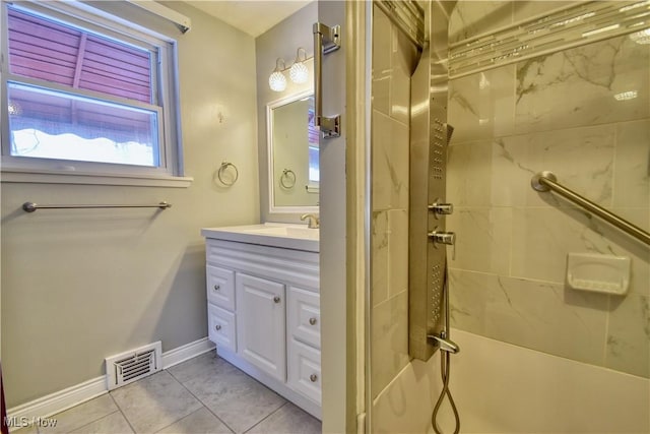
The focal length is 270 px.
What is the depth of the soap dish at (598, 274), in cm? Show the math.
Endpoints: (566, 269), (630, 276)
True size ≈ 21.6 cm
Size in the image = sqrt((630 - 566)^2 + (276 - 269)^2) = 64 px
Distance = focal length * true size / size in the image = 270 * 21.6 / 64 = 91.1 cm
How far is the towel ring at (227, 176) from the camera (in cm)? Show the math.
Endpoints: (227, 161), (227, 187)
True size ≈ 19.2 cm
Size in the image = 187 - 161 = 26 px
Distance = focal length * true size / size in the image = 270 * 19.2 / 26 = 199.4 cm
